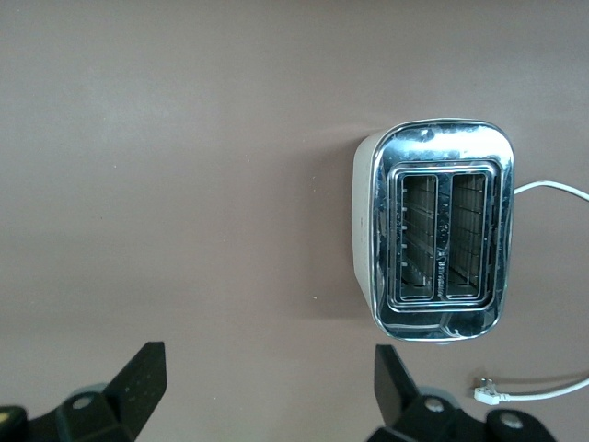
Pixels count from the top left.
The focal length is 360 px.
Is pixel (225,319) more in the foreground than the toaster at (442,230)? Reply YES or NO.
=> NO
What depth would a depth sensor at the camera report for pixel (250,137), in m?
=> Approximately 0.550m
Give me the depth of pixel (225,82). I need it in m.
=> Approximately 0.537m
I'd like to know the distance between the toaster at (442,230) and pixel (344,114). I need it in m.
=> Approximately 0.244m
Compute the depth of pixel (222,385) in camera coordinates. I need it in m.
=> Approximately 0.622m
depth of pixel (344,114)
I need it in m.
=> Approximately 0.542m
